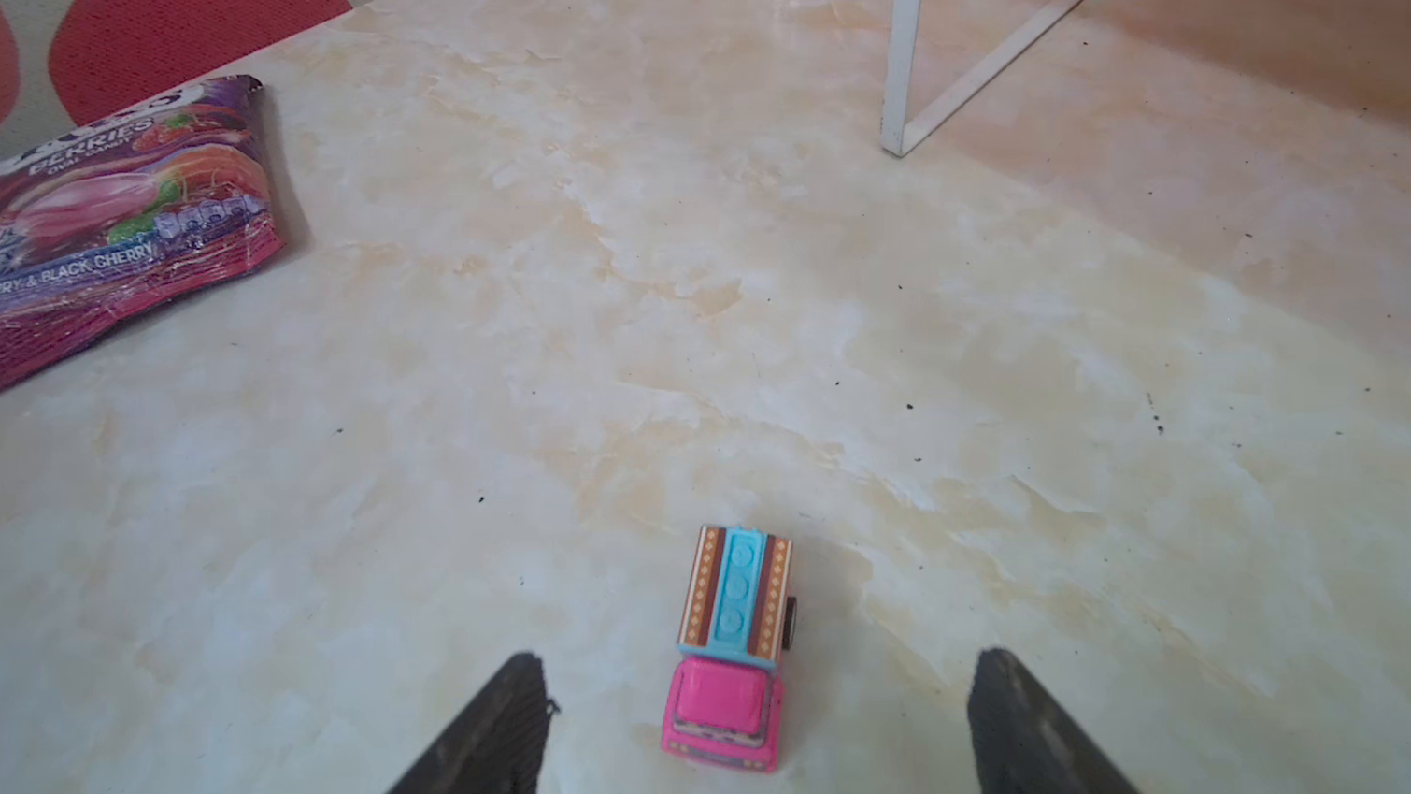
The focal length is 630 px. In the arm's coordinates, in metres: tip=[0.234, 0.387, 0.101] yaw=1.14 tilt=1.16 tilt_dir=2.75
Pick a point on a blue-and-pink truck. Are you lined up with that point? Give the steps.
Blue-and-pink truck: at (731, 651)
Going straight down, the gripper lands at: (785, 772)
Offset right in the image ≈ -0.011 m
Offset up in the image ≈ 0.020 m
Image right, in the arm's axes = (cos(yaw), sin(yaw)) = (cos(1.14), sin(1.14)) = (0.418, 0.909)
Image up, in the arm's axes = (-sin(yaw), cos(yaw)) = (-0.909, 0.418)
Move = offset right · image right + offset up · image up = -0.011 · (0.418, 0.909) + 0.020 · (-0.909, 0.418) = (-0.023, -0.002) m
Goal = tip + move = (0.234, 0.387) + (-0.023, -0.002) = (0.211, 0.385) m
Distance to move = √((-0.023)² + (-0.002)²) = 0.023 m
Lined up (within 0.02 m)? 0.023 ≥ 0.02, so no
